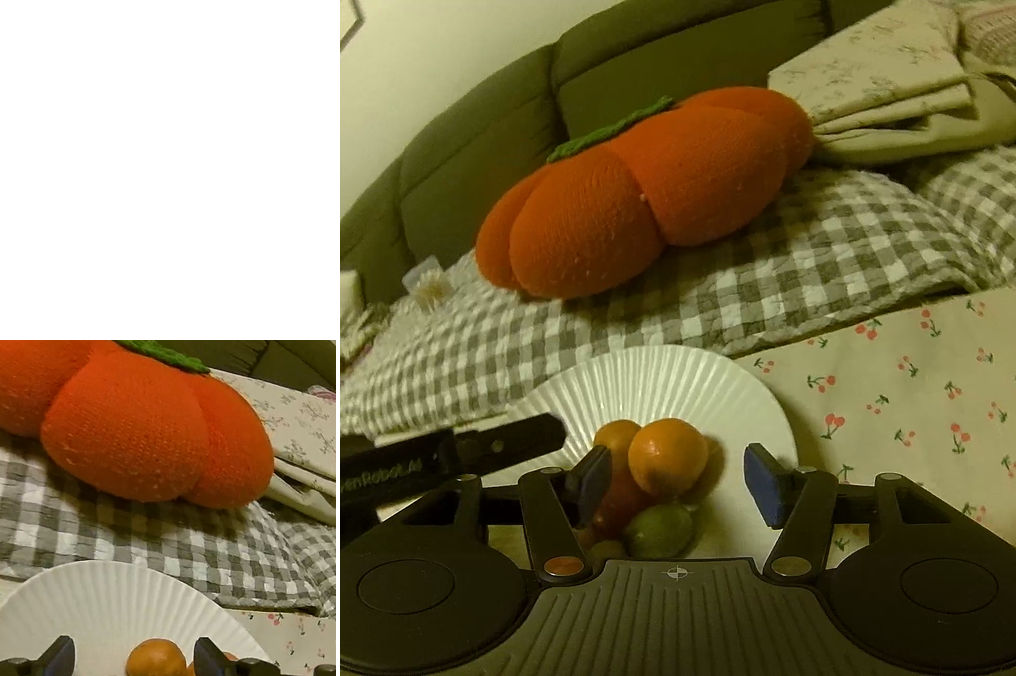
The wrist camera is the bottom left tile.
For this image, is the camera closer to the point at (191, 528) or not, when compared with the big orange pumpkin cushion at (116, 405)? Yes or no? no
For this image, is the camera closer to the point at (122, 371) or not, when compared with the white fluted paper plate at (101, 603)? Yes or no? no
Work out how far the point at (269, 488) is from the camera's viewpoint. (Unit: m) approx. 0.532 meters
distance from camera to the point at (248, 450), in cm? approx. 31.5 centimeters
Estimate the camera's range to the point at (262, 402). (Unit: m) approx. 0.605 meters
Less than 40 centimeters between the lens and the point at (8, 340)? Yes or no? yes
